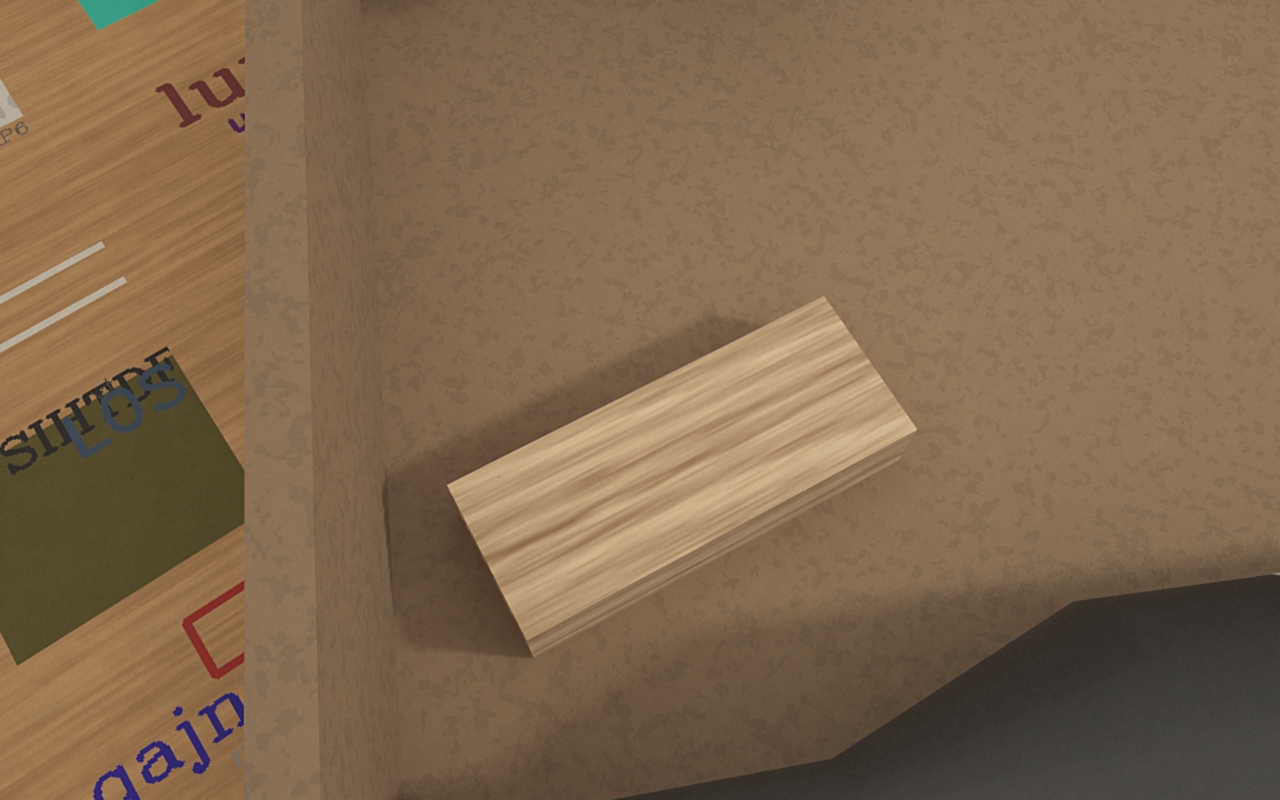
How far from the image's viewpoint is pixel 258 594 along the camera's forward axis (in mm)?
187

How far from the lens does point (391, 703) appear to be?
0.242m

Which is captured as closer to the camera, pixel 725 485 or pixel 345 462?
pixel 345 462

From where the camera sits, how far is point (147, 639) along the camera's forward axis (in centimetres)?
25.8

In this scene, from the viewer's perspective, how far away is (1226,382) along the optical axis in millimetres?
283

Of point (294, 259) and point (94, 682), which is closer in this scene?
point (294, 259)

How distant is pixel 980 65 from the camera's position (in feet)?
1.055

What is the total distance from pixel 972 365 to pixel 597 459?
10.0cm

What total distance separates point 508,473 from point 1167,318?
0.562 ft

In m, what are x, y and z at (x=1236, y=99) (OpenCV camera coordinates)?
(0.166, -0.083, 0.318)

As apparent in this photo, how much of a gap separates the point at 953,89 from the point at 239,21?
0.204m

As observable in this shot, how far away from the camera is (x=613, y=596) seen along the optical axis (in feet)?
0.796

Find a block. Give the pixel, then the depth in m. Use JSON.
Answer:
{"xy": [680, 473], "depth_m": 0.251}

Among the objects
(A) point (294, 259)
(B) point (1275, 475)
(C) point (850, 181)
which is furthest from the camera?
(C) point (850, 181)

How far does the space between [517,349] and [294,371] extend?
88 mm

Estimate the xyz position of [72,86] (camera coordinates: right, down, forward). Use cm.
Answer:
(-15.8, -8.7, 31.9)

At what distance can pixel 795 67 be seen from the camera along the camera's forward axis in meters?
0.321

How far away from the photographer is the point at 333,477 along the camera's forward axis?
211mm
